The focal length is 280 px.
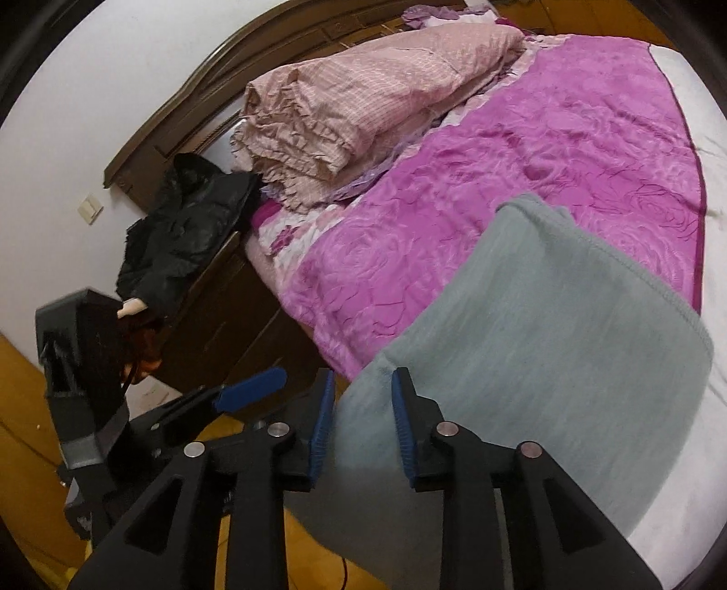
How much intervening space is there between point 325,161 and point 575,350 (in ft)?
1.372

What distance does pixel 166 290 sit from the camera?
0.493m

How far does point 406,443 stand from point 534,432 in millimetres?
55

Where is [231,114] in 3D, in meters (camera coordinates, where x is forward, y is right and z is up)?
(0.669, -0.427, 0.611)

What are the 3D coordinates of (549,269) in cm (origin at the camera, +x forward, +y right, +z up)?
(10.9, 8.7, 1.6)

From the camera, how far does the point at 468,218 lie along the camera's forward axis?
0.239 metres

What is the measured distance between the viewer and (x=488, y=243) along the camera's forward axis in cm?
13.6

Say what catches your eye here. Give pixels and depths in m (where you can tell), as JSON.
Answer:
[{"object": "grey knit pants", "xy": [541, 350], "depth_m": 0.100}, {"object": "magenta rose-embossed bedspread", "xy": [521, 187]}]

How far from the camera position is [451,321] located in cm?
12.7

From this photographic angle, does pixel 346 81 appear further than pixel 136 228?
No

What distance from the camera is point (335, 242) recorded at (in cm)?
29.3

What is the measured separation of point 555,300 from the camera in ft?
0.339

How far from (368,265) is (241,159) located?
2.151ft

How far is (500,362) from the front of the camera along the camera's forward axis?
10.9cm

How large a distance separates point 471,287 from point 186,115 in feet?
3.381

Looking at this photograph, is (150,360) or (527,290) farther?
(150,360)

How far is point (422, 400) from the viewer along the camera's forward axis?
9.2 centimetres
